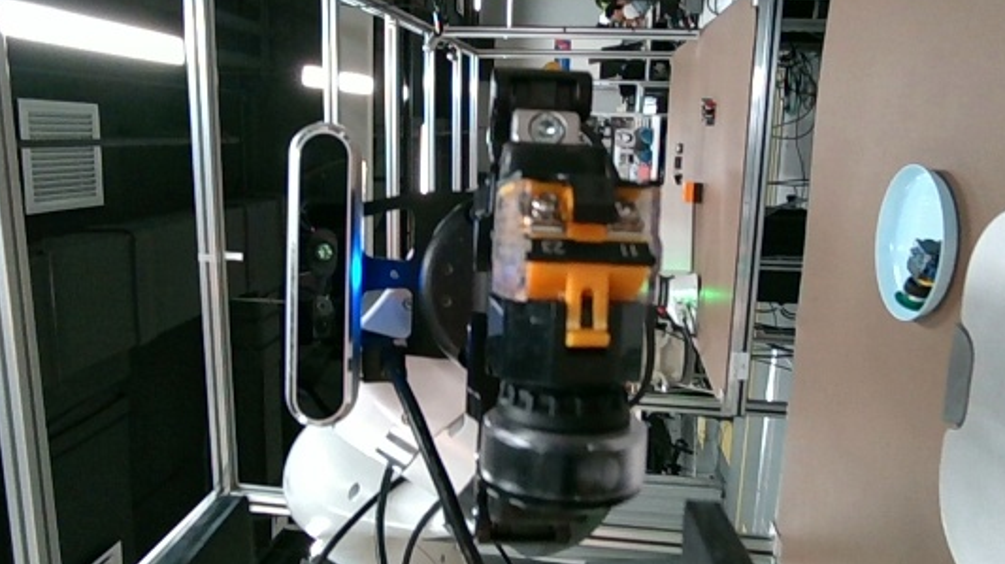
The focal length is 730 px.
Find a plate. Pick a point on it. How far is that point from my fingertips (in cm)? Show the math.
Where the fingertips would meet: pixel (473, 515), depth ≈ 16.4 cm
Plate: pixel (917, 219), depth ≈ 81.5 cm
Ahead = object depth - fingertip depth = 81.5 - 16.4 = 65.1 cm
Right of the fingertips ≈ 45.6 cm
Down from the fingertips ≈ -9.4 cm
Distance = sqrt(ahead^2 + right^2 + down^2) = sqrt(65.1^2 + 45.6^2 + (-9.4)^2) = 80.0 cm
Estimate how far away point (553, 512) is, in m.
0.14
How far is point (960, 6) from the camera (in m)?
0.79
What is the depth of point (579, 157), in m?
0.15
